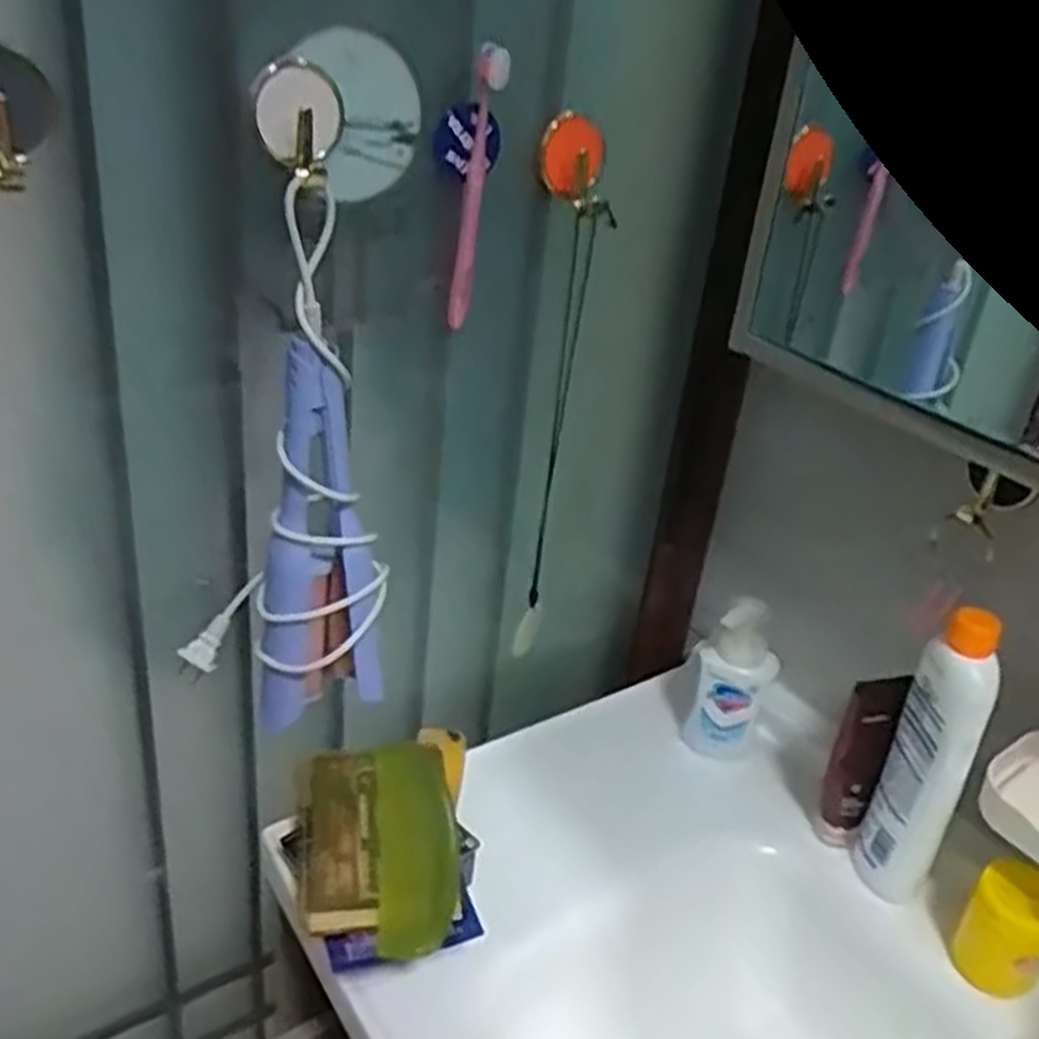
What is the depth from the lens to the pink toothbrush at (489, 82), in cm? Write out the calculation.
Opposite edges: (493, 42), (458, 329)
Physical size parallel to the image plane ≈ 19.5 cm
Size in the image = sqrt((493 - 458)^2 + (329 - 42)^2) = 289 px
Focal length ≈ 940 px
Depth = focal length * physical size / size in the image = 940 * 19.5 / 289 = 63.4 cm
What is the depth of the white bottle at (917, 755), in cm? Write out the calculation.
Opposite edges: (985, 609), (881, 899)
Physical size parallel to the image plane ≈ 23.1 cm
Size in the image = sqrt((985 - 881)^2 + (899 - 609)^2) = 308 px
Depth = focal length * physical size / size in the image = 940 * 23.1 / 308 = 70.5 cm
